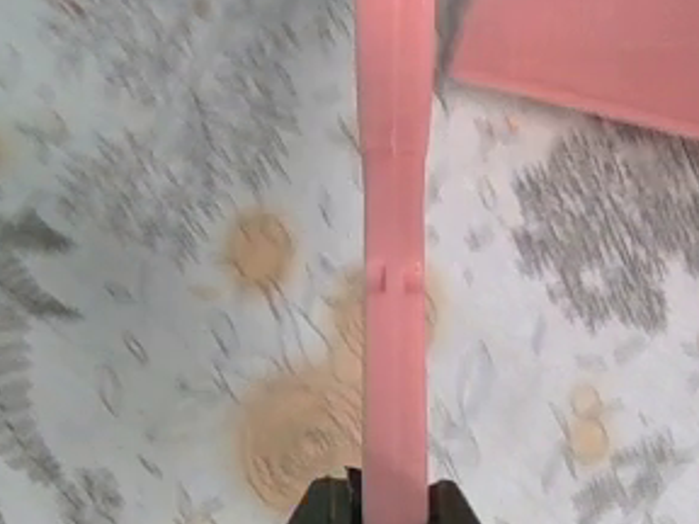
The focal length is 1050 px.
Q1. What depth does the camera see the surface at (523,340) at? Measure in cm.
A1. 29.2

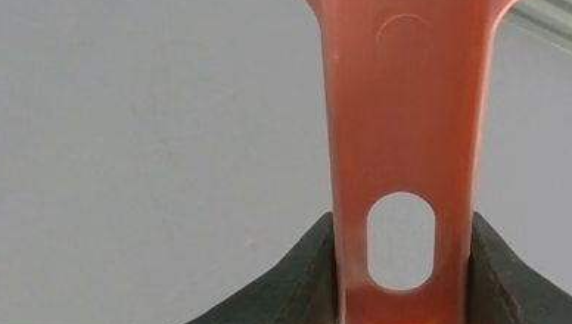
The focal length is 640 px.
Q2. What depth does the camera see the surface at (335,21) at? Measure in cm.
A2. 9.7

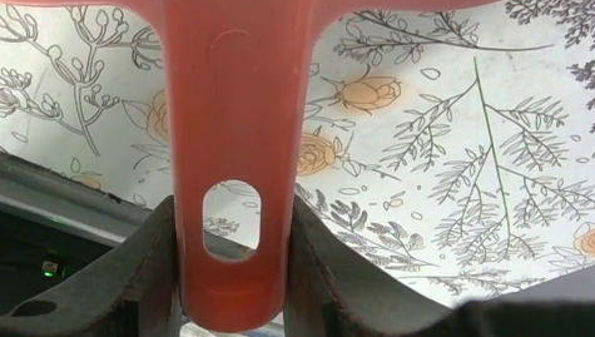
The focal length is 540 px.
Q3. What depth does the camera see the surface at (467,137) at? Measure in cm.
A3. 20.7

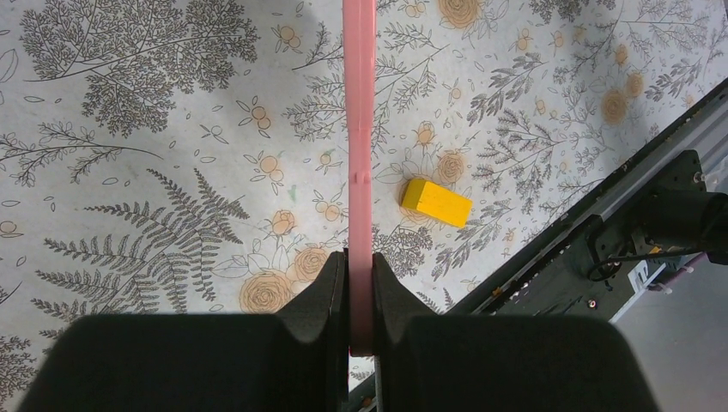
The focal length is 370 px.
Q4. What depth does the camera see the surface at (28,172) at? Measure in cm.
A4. 21.7

